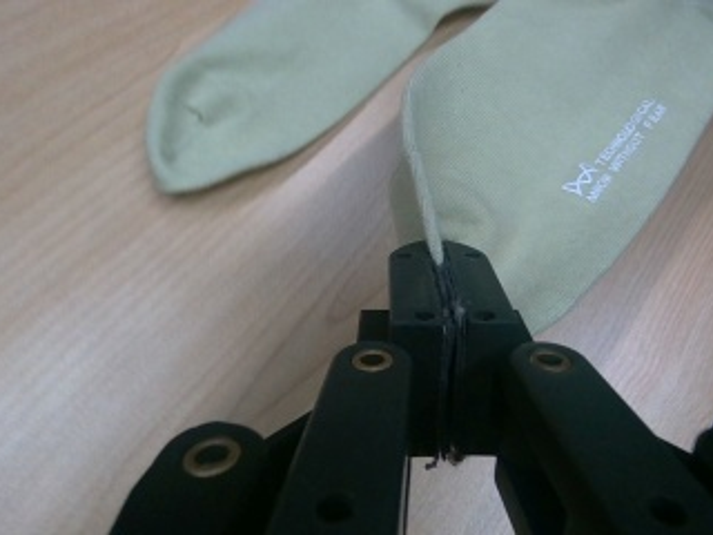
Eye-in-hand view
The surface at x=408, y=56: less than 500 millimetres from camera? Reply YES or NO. YES.
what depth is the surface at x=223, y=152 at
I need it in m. Looks like 0.194 metres.
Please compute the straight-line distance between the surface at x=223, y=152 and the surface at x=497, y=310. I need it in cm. Looks like 14.5 centimetres.
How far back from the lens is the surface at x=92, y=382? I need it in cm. Around 15.7 centimetres.
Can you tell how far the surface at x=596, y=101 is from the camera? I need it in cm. It's roughly 14.0 centimetres from the lens.
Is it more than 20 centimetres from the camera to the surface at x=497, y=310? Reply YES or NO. NO.
